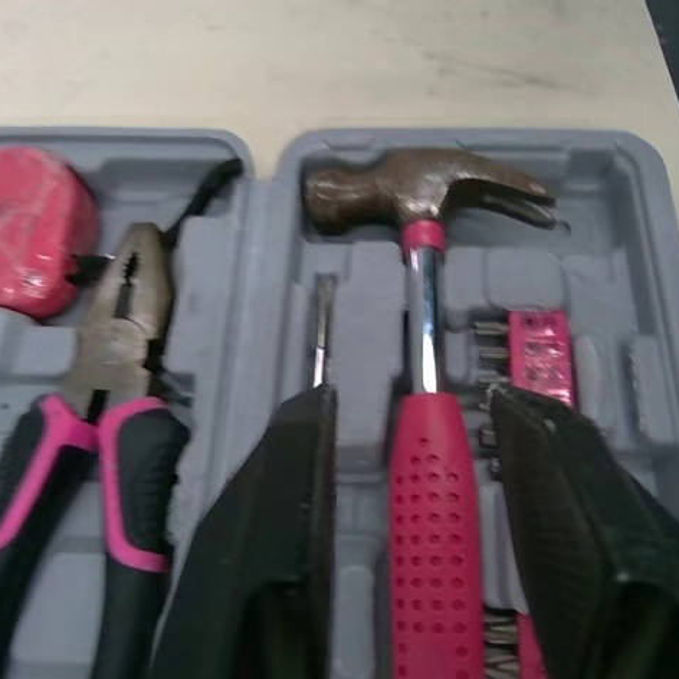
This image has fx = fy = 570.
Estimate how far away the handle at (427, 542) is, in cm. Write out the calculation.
Real size ~ 2.1 cm
Endpoints: (390, 543), (479, 541)
Size in the image = sqrt((479 - 390)**2 + (543 - 541)**2) = 89 px
Distance = focal length * real size / size in the image = 570 * 2.1 / 89 = 13.4 cm
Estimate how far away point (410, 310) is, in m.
0.163
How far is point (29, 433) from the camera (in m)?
0.147
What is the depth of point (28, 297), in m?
0.164
